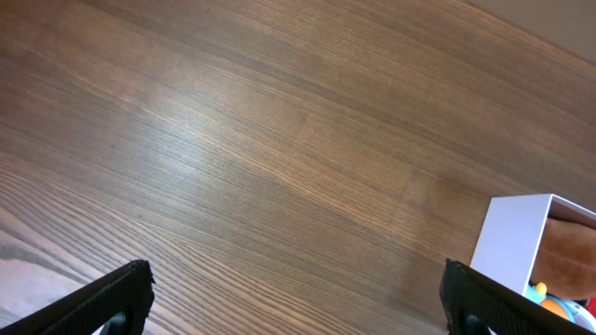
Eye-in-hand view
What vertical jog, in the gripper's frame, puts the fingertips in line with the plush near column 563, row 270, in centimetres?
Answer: 17.9 down
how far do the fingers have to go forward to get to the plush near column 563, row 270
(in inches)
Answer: 7.2
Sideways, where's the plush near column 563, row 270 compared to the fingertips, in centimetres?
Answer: 29.9 to the right
